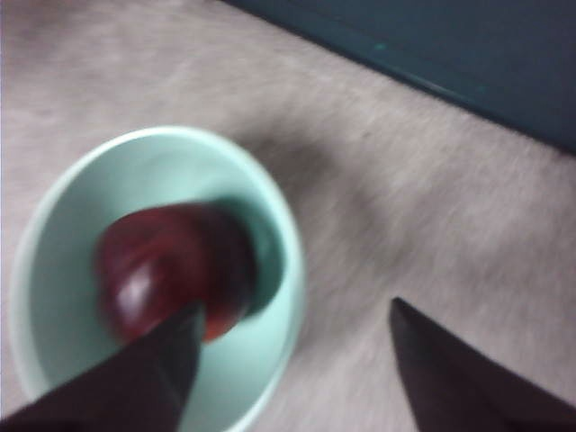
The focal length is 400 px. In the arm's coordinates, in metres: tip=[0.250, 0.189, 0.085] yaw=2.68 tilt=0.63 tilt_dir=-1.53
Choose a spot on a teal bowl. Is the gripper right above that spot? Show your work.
Teal bowl: at (153, 166)
Where the gripper would land: (343, 304)
Gap right in the picture ≈ -0.072 m
Gap up in the picture ≈ 0.057 m
Picture right, in the arm's axes = (cos(yaw), sin(yaw)) = (cos(2.68), sin(2.68)) = (-0.895, 0.445)
Picture up, in the arm's axes = (-sin(yaw), cos(yaw)) = (-0.445, -0.895)
Move = gap right × picture right + gap up × picture up = -0.072 × (-0.895, 0.445) + 0.057 × (-0.445, -0.895) = (0.039, -0.083) m
Target = tip + move = (0.250, 0.189) + (0.039, -0.083) = (0.289, 0.106) m
Length of the move = √(0.039² + (-0.083)²) = 0.092 m
Lined up (within 0.02 m)? 0.092 ≥ 0.02, so no
